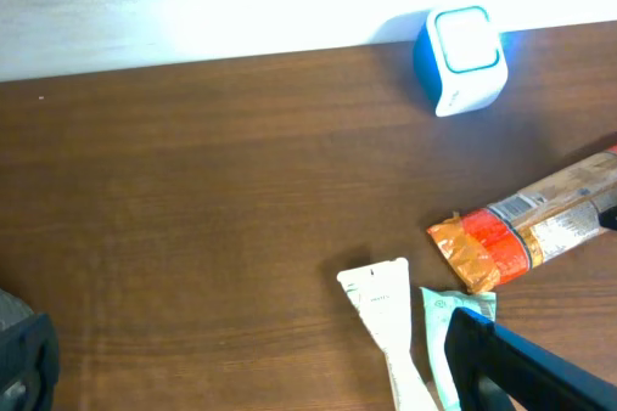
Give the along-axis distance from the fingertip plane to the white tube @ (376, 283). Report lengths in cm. approx. 27.7 cm
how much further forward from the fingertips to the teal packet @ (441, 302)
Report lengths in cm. approx. 26.5 cm
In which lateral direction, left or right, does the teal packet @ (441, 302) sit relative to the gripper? right
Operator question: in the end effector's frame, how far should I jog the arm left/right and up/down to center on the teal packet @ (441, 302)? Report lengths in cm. right by 20.5 cm, down by 22.6 cm
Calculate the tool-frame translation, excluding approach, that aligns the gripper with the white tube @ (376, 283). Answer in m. right by 0.135 m, down by 0.210 m
